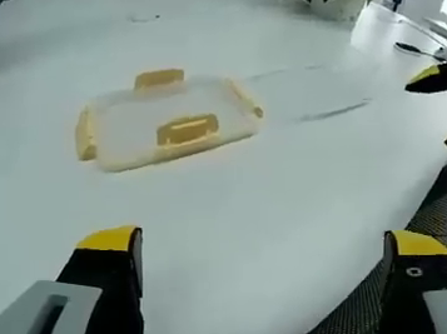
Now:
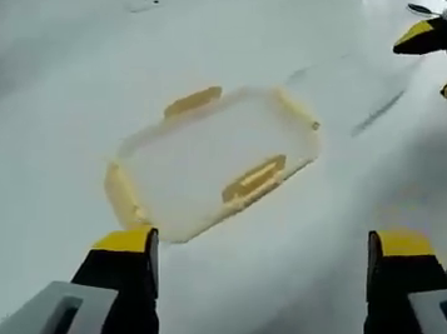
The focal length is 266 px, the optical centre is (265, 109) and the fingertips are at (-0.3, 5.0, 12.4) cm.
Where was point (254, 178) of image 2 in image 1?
[185, 127]
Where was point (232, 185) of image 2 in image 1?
[163, 128]
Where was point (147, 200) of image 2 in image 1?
[101, 138]
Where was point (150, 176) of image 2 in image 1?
[109, 123]
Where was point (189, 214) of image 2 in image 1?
[129, 152]
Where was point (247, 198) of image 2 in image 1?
[180, 147]
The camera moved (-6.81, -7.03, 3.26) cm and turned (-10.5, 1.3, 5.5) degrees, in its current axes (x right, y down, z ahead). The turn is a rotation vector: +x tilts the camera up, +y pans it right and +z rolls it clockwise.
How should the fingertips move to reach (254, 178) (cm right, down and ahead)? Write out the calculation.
In image 1: (185, 127)
Lens distortion: small
With the camera's turn undone = (185, 127) rotated by (10.5, -1.3, -5.5) degrees = (178, 86)
Disparity in y = 86 − 178 = -92 px
Pixels from centre = 86 − 109 = -23 px
Depth = (focal length × move down − pixels from centre × move ahead) ÷ disparity = (266 × (-7.03) − (-23) × 3.26) ÷ (-92) = (-1869.98 − (-74.98)) ÷ (-92) = -1795 ÷ (-92) = 19.5 cm
Right of the camera = (x − centre x) × depth ÷ focal length = (254 − 265) × 19.5 ÷ 266 = -0.8 cm
Down from the camera = (y − centre y) × depth ÷ focal length = (178 − 109) × 19.5 ÷ 266 = 5.1 cm
From the fingertips = (right, down, depth) − fingertips = (-0.8, 5.1, 19.5) − (-0.3, 5.0, 12.4) = (-0.5, 0.1, 7.1) cm
If I closed now, would that point be between the fingertips? no
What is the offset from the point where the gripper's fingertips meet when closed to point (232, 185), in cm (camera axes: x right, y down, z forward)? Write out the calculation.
In image 1: (163, 128)
Lens distortion: small
With the camera's turn undone = (163, 128) rotated by (10.5, -1.3, -5.5) degrees = (156, 89)
Disparity in y = 89 − 185 = -96 px
Pixels from centre = 89 − 109 = -20 px
Depth = (focal length × move down − pixels from centre × move ahead) ÷ disparity = (266 × (-7.03) − (-20) × 3.26) ÷ (-96) = (-1869.98 − (-65.2)) ÷ (-96) = -1804.78 ÷ (-96) = 18.8 cm
Right of the camera ≈ -2.4 cm
Down from the camera ≈ 5.6 cm
From the fingertips = (right, down, depth) − fingertips = (-2.4, 5.6, 18.8) − (-0.3, 5.0, 12.4) = (-2.1, 0.6, 6.4) cm
If I closed now, would that point be between the fingertips? no
